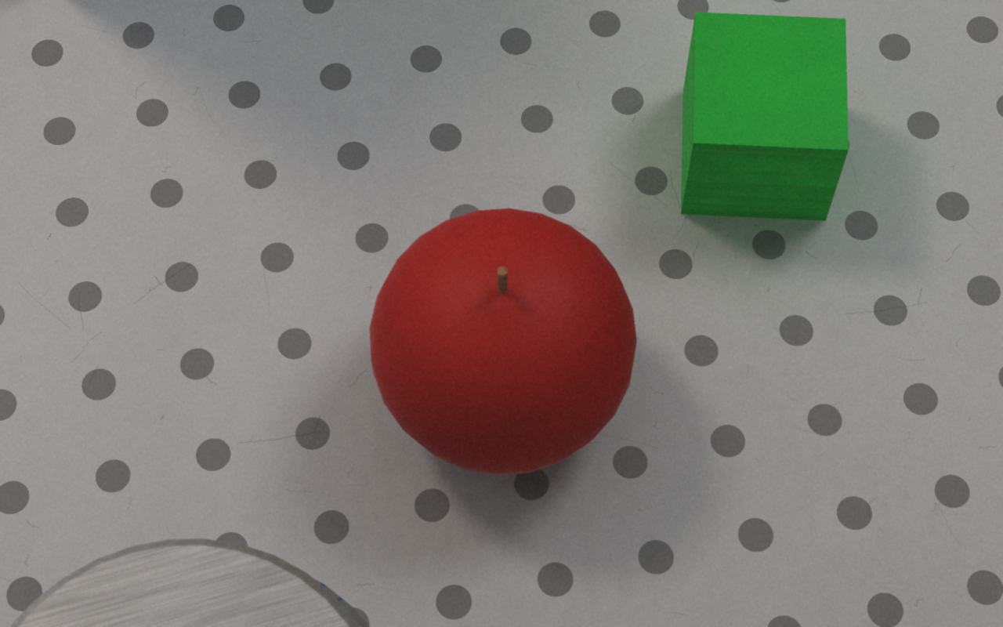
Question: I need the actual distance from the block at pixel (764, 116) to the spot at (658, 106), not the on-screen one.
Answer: 5.6cm

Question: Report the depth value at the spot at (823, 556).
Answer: 52.5cm

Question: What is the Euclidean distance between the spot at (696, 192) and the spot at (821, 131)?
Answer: 4.2cm

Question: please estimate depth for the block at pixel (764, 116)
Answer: 53.3cm

